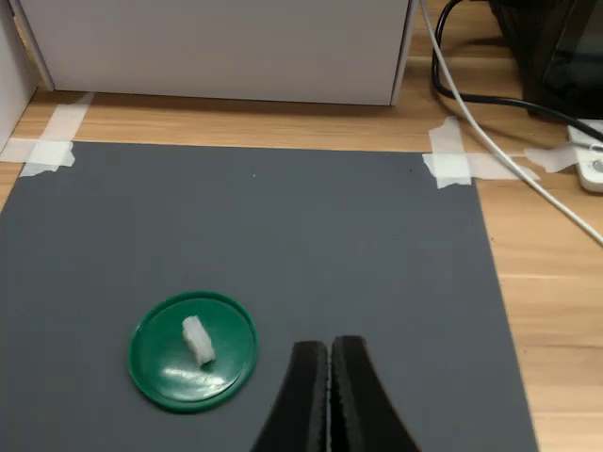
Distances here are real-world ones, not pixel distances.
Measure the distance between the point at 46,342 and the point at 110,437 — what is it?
0.089m

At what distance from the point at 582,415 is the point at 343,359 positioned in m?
0.279

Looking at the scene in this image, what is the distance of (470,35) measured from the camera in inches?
25.41

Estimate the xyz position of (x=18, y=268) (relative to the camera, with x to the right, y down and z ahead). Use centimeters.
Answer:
(-21.7, 3.3, 44.3)

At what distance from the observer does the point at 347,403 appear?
5.64 inches

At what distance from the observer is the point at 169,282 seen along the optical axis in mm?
432

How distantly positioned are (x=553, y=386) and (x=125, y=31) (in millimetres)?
453

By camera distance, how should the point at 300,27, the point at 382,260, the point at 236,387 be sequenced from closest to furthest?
the point at 236,387
the point at 382,260
the point at 300,27

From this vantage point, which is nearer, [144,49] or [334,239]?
[334,239]

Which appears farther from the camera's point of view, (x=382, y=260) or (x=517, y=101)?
(x=517, y=101)

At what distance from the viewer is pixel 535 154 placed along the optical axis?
517mm

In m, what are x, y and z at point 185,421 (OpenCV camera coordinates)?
(-0.074, 0.124, 0.364)

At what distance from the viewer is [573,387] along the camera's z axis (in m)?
0.376

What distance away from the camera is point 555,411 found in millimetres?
366

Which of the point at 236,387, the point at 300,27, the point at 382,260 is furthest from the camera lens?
the point at 300,27

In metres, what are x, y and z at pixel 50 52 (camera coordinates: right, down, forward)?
(-0.237, -0.164, 0.545)

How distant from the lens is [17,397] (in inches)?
14.81

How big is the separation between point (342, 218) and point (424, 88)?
195 mm

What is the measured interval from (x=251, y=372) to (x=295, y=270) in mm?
89

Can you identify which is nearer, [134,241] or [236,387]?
[236,387]

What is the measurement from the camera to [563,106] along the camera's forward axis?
545mm

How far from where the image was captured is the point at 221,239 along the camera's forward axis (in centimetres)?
45.8

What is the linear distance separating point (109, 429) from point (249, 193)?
8.50 inches
